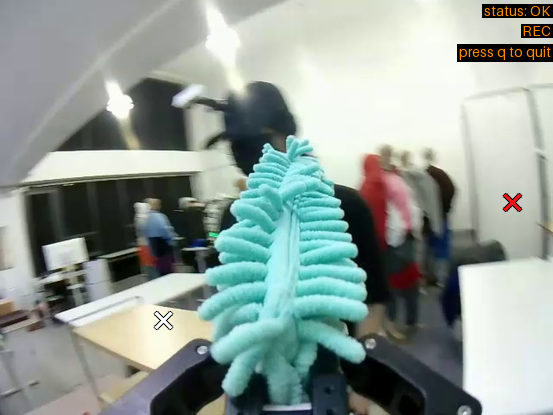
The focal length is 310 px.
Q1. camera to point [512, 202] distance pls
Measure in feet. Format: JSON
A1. {"value_ft": 9.8}

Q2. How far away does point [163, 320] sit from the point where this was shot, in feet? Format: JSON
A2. {"value_ft": 1.9}

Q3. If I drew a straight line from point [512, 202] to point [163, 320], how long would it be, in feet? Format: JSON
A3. {"value_ft": 12.9}

